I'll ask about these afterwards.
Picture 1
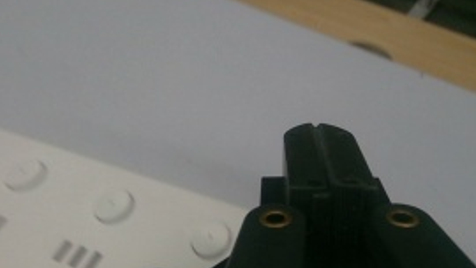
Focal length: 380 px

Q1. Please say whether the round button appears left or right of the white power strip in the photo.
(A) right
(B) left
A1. A

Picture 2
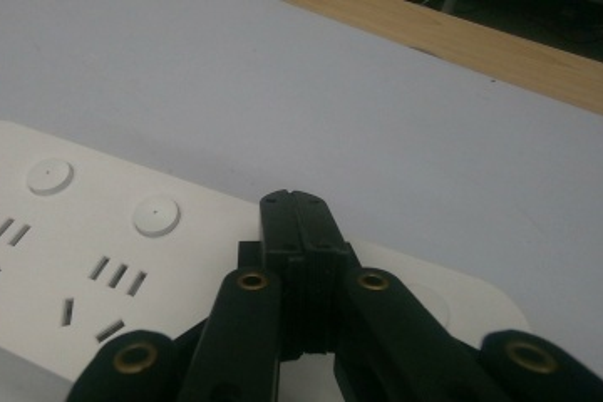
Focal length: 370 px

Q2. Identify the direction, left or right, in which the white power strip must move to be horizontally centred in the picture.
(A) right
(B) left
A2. A

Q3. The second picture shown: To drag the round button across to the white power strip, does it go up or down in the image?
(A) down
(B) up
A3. A

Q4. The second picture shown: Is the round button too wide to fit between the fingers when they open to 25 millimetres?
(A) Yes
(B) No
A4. B

